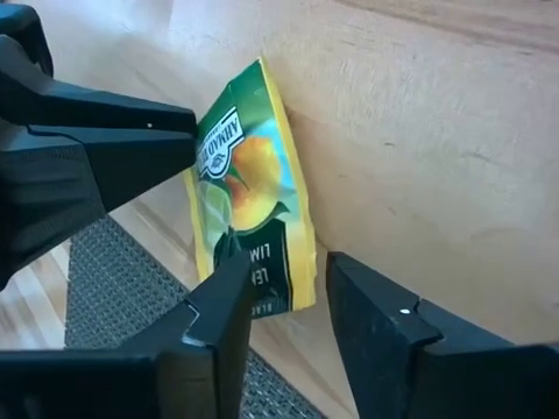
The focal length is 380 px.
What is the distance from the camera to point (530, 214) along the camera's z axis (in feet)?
0.266

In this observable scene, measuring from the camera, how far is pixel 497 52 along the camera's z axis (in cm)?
8.2

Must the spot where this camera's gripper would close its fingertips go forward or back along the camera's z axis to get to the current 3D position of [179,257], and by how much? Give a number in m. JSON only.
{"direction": "forward", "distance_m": 0.057}

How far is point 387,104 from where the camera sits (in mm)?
98

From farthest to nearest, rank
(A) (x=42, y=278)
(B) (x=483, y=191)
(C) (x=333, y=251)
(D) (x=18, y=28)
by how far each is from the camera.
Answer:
(A) (x=42, y=278) > (D) (x=18, y=28) > (C) (x=333, y=251) > (B) (x=483, y=191)

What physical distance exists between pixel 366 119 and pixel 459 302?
51 millimetres

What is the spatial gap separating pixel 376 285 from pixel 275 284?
0.136ft

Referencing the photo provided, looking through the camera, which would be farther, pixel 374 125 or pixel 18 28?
pixel 18 28

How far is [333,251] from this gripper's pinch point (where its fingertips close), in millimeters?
12

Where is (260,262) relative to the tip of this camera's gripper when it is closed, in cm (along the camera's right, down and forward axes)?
(-1.1, -0.2, 0.9)

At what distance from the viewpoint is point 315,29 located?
0.109m

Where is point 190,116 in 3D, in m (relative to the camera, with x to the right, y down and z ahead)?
(-0.034, -0.035, 0.143)

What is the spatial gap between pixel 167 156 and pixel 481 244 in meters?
0.098

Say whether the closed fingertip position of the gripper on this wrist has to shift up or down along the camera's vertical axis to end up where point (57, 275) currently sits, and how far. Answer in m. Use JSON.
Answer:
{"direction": "down", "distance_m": 0.031}

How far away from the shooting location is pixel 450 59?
0.288ft

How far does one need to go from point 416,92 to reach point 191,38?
93 millimetres

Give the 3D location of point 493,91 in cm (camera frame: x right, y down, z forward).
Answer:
(4.6, -2.5, 8.3)

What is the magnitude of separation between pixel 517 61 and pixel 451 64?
13 millimetres

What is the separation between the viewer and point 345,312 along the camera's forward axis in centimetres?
9.1

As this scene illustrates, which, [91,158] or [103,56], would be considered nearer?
[91,158]

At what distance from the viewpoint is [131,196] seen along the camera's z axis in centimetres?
13.1

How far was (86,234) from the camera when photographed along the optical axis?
0.231 meters

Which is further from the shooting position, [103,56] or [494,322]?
[103,56]

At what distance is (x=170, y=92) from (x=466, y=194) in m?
0.122

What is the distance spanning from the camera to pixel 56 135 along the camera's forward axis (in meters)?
0.117

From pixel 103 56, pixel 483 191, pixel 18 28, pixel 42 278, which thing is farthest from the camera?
pixel 42 278

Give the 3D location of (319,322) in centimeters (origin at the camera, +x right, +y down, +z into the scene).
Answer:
(1.2, 3.6, 12.0)
